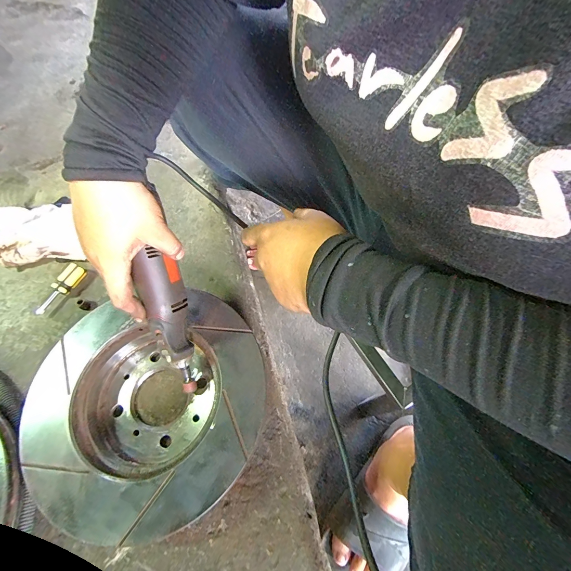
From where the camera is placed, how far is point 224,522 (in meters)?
0.306

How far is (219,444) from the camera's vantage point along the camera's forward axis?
0.299 m

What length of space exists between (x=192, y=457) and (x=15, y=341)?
1.001ft

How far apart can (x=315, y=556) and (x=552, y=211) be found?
1.190ft

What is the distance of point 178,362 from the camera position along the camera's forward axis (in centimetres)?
33.3

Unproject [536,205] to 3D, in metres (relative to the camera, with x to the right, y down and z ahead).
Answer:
(0.088, -0.028, 0.105)

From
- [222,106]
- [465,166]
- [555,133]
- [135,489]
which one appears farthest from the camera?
[222,106]

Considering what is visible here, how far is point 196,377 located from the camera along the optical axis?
1.210 feet

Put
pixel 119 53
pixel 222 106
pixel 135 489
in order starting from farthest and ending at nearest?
pixel 222 106 → pixel 135 489 → pixel 119 53

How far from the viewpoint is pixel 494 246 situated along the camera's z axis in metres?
0.127

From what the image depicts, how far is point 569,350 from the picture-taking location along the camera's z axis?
0.434 ft

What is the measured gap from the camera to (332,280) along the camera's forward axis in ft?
0.659

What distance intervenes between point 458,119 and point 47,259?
1.798ft

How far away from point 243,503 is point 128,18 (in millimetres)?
446

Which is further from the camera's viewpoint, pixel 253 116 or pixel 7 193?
pixel 7 193

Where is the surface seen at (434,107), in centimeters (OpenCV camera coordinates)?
(6.3, -7.6, 12.7)

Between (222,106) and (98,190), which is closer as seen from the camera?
(98,190)

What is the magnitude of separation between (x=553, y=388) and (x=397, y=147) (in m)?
0.130

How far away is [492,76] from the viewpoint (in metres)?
0.105

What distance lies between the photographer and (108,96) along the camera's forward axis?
0.763 feet

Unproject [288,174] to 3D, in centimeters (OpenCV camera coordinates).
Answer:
(0.3, -13.3, 36.0)

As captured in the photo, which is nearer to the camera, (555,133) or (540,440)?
(555,133)

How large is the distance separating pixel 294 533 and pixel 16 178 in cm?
70.3
